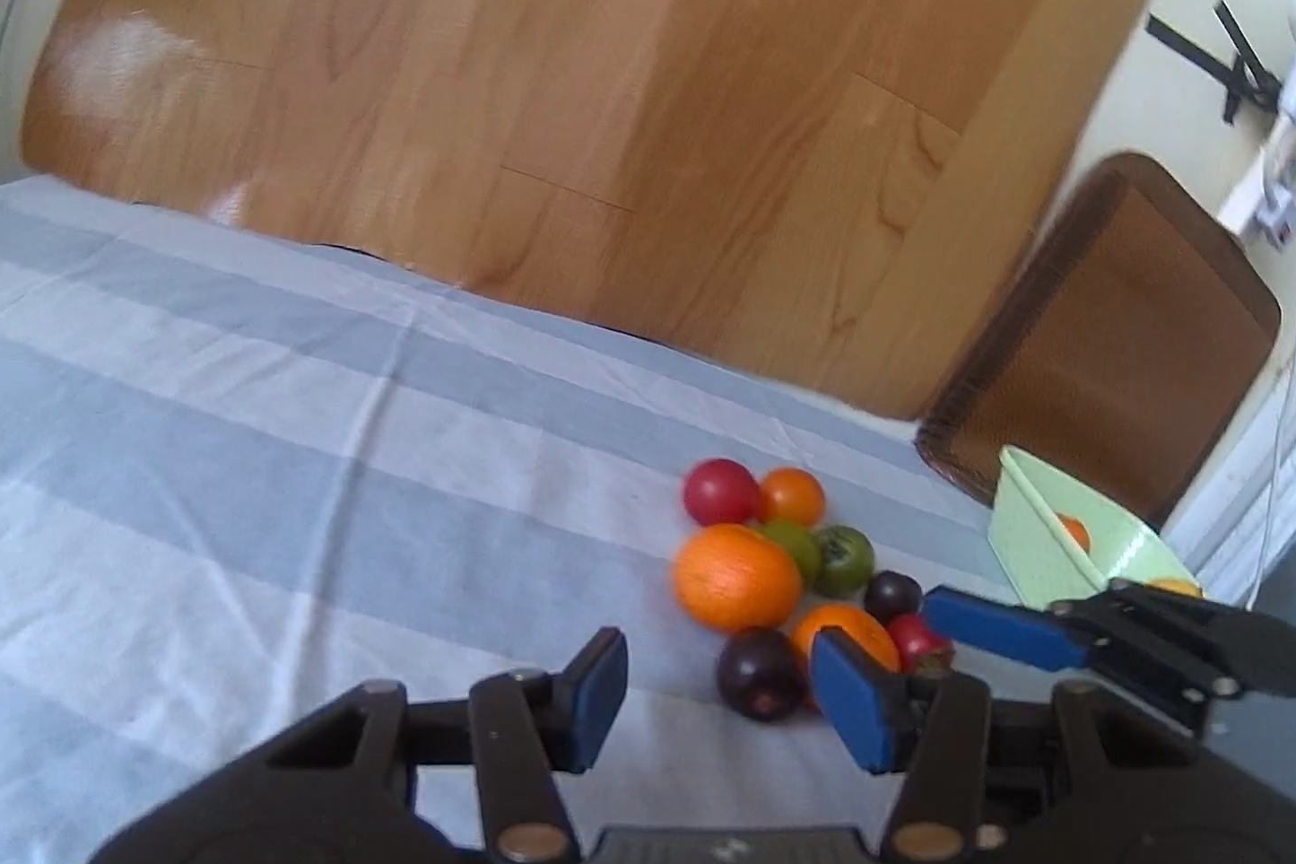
Question: width check, the orange seen at [735, 580] vs 0.7 in: is it wider
Write 1 for yes and 0 for no.
Answer: 1

Question: Say which is nearer to the lens: the pale green basket or the striped cloth.
Answer: the striped cloth

Question: Find the distance between the green fruit seen at [849, 564] and the camera.
Answer: 10.0 in

Question: Please tell me the depth of the orange seen at [735, 580] as seen from the camera.
Answer: 7.8 in

